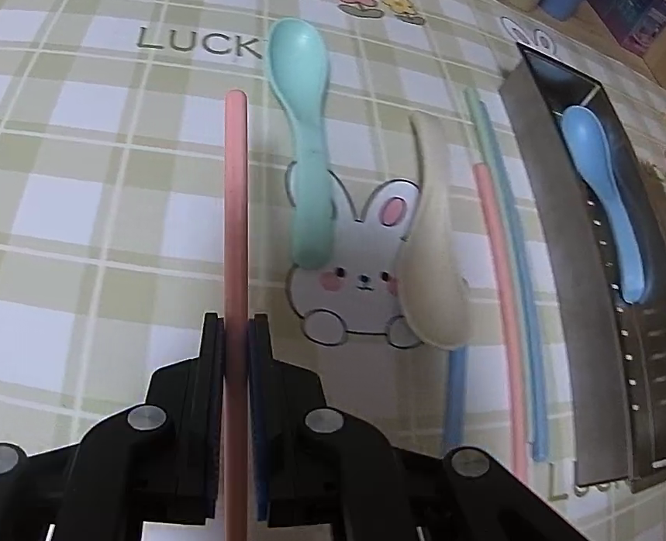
A string stretched from the point at x=554, y=15 to the point at x=322, y=257 would measure 0.55 m.
The straight-line distance between the point at x=317, y=58 and the point at x=443, y=449 is 0.21 m.
In this image, the depth of the point at x=554, y=15 is roughly 0.52 m.
The point at x=71, y=263 sits 0.17 m from the camera.
Of the pair the point at x=425, y=115 and the point at x=322, y=257, the one farther out is the point at x=425, y=115.
